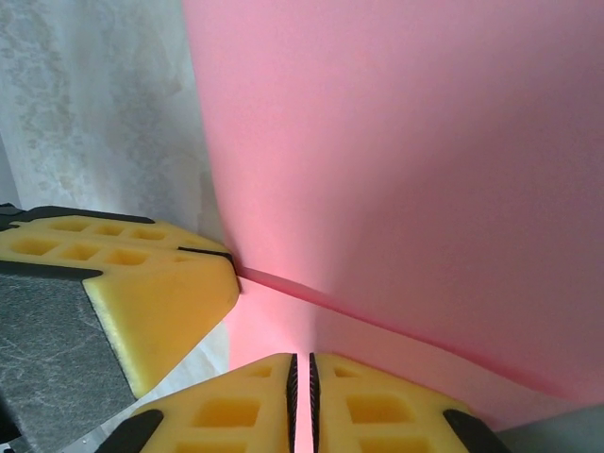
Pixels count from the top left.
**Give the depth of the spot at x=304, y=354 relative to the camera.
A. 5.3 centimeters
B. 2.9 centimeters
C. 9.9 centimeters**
C

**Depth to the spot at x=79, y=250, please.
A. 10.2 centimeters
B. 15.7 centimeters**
A

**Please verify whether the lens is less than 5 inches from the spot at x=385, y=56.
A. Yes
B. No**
A

